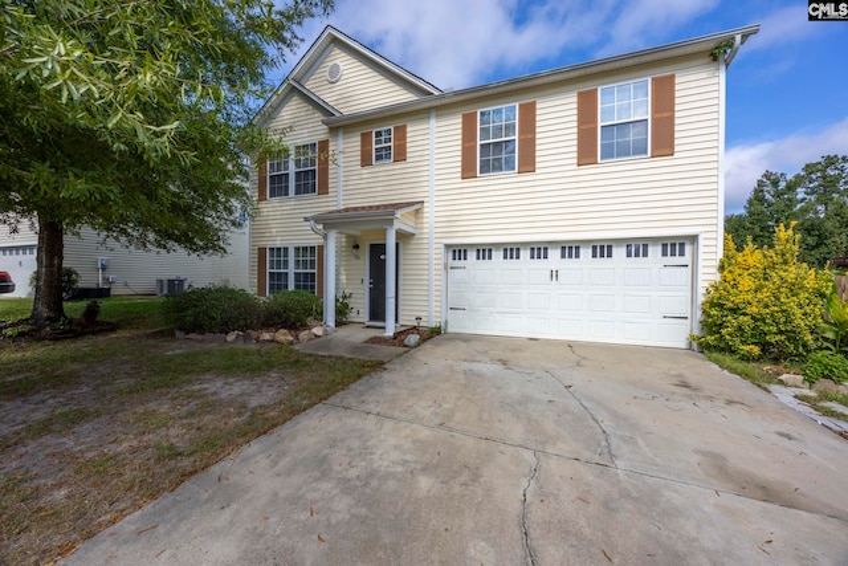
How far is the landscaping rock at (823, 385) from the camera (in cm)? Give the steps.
Edges: (812, 384), (840, 385)
Physical span ~ 35.7 cm
Span in the image = sqrt((840 - 812)**2 + (385 - 384)**2) = 28 px
Focal length ~ 340 px
Depth = focal length * physical span / span in the image = 340 * 35.7 / 28 = 433.5 cm
